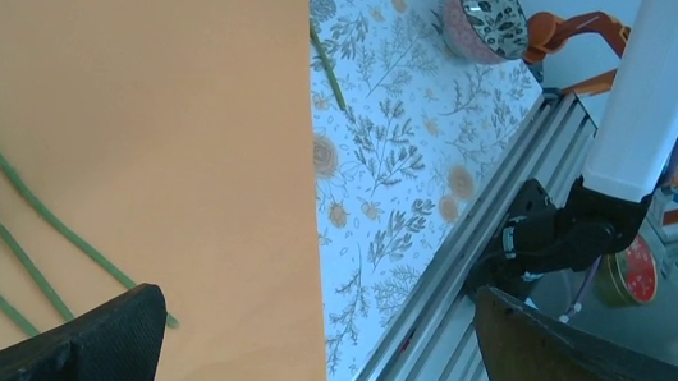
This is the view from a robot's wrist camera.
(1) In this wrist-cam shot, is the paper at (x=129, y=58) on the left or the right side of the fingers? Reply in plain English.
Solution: For the paper at (x=129, y=58), it's left.
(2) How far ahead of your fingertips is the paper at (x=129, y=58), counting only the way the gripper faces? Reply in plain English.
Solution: The paper at (x=129, y=58): 9.8 inches.
